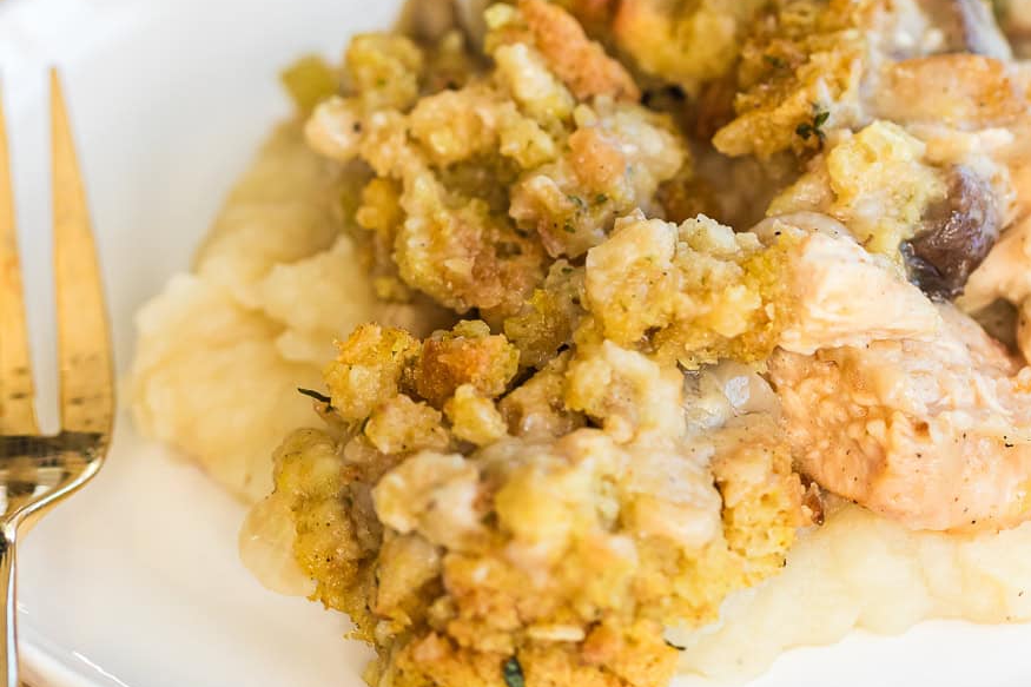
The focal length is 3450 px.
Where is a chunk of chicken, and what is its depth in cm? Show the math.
Pixel: (901, 394)
Edge pixels: (761, 230), (1024, 516)
Apparent size = sqrt((1024 - 761)^2 + (516 - 230)^2) = 389 px
True size: about 5.1 cm
Distance from the camera = focal length * true size / apparent size = 3450 * 5.1 / 389 = 45.2 cm
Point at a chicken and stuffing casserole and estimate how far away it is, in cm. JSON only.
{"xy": [747, 283], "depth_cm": 45.2}
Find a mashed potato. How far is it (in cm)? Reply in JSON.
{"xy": [827, 574], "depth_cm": 46.2}
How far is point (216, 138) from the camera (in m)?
0.562
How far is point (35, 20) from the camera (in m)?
0.565
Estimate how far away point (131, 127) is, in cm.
56.3
